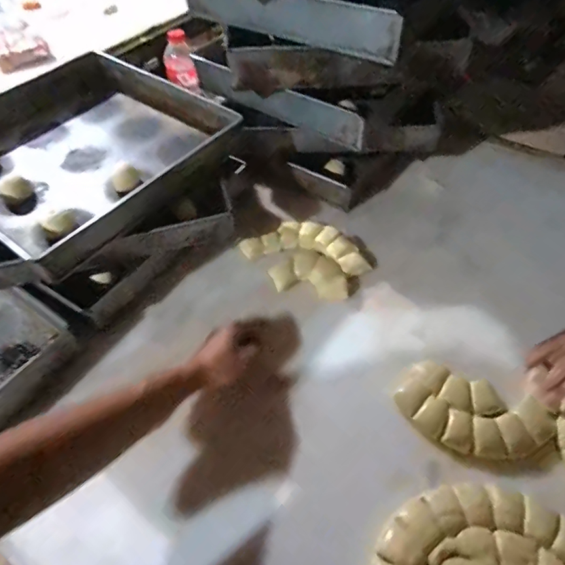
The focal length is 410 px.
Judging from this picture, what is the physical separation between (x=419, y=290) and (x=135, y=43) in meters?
1.195

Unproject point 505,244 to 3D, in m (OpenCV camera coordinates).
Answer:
(0.432, -0.073, 0.789)

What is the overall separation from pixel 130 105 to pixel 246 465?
0.706 meters

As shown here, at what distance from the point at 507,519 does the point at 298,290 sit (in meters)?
0.419

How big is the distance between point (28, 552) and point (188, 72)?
0.860 m

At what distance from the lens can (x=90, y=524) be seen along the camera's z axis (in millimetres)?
516

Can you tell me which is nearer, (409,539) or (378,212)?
(409,539)

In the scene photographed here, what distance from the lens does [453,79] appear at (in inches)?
28.66

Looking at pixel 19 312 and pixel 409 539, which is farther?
pixel 19 312

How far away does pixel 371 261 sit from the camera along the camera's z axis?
29.11 inches

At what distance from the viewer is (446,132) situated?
836mm

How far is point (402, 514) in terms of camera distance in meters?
0.494

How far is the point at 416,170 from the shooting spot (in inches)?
35.03

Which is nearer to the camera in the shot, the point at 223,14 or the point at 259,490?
the point at 259,490

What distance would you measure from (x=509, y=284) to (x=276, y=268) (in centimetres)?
42.7

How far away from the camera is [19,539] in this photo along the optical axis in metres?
0.498

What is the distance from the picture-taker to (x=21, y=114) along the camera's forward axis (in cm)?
79.8

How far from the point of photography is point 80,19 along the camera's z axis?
5.190ft

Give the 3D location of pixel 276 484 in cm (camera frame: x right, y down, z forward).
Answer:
(-0.7, 26.0, 52.4)

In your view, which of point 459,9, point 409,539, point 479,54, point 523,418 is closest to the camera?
point 409,539

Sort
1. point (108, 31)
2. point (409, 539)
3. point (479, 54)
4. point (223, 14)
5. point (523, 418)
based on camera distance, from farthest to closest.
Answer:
1. point (108, 31)
2. point (223, 14)
3. point (479, 54)
4. point (523, 418)
5. point (409, 539)

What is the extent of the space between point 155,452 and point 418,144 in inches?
29.65

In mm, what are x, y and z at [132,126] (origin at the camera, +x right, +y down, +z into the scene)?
(-290, -301, 787)
